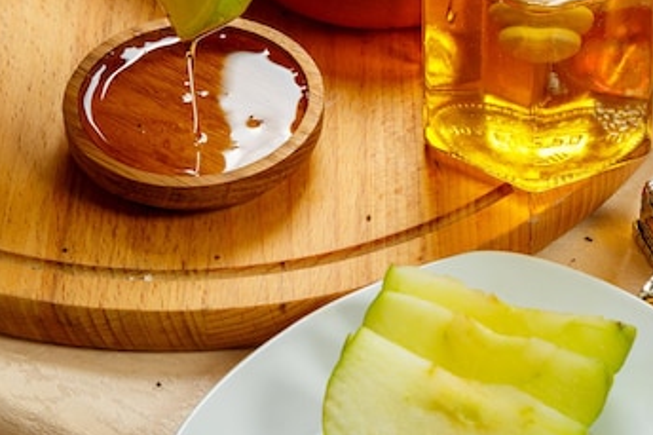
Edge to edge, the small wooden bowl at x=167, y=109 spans 0.068 metres.
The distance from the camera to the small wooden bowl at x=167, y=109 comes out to 0.668 metres.
